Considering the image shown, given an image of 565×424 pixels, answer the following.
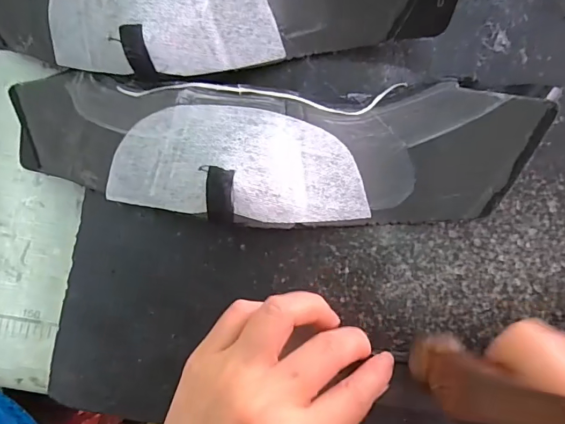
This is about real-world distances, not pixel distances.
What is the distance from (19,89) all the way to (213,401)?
0.795 ft

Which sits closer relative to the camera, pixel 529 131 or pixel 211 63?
pixel 529 131

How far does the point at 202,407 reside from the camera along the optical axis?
182 millimetres

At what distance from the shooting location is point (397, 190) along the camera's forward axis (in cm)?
24.0

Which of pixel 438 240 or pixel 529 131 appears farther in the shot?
pixel 438 240

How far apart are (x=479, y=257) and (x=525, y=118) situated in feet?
0.256

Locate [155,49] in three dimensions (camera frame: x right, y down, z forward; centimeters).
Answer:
(-6.9, -8.8, 23.0)

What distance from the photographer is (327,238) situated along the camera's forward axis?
0.809 ft

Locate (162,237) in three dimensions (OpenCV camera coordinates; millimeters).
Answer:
(-72, 15, 255)

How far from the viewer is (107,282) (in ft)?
0.838

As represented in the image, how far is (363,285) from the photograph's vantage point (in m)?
0.242

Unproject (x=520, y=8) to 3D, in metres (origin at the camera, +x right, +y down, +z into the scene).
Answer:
(0.143, -0.122, 0.252)

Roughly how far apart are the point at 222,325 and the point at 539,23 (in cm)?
25.0

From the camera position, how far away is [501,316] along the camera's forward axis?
232 millimetres

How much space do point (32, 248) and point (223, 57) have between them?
18.6 centimetres

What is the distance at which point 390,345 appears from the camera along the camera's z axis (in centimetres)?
23.6

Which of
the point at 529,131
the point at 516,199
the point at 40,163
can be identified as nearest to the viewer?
the point at 529,131

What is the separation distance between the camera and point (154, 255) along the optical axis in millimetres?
255

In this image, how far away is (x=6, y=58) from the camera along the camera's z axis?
12.42 inches

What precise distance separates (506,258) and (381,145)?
9.4 centimetres

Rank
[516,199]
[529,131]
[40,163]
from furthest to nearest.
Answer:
[40,163] > [516,199] > [529,131]

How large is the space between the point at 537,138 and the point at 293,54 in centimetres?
14.3
